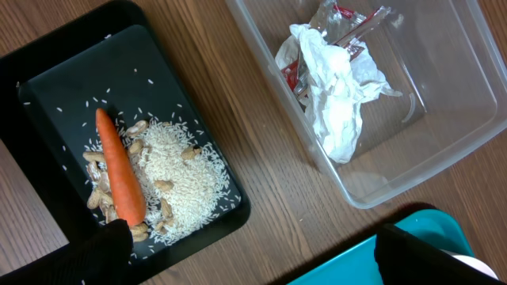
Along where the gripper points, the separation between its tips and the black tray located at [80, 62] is 232mm.
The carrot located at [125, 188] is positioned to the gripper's left.
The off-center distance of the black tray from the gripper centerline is 200mm left.
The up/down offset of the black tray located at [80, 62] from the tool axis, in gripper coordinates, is 27mm up.
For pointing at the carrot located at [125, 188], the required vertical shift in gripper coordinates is down.
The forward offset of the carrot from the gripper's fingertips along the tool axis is 159mm.
